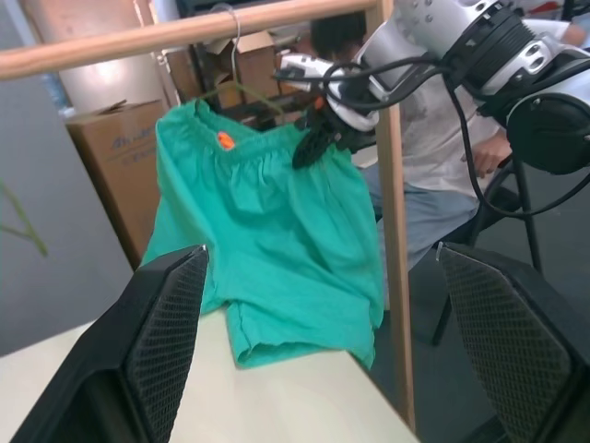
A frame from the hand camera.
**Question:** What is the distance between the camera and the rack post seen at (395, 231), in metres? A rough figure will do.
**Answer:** Its depth is about 0.69 m.

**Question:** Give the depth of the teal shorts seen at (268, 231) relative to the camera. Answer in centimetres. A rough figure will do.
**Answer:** Roughly 46 cm.

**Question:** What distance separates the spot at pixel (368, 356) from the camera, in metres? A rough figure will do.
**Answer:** I'd say 0.38 m.

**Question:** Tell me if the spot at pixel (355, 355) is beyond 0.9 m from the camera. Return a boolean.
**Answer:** false

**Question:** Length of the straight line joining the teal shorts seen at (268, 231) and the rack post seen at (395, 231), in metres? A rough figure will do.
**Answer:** The distance is about 0.32 m.

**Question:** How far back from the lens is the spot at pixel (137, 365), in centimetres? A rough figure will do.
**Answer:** Maybe 6 cm.

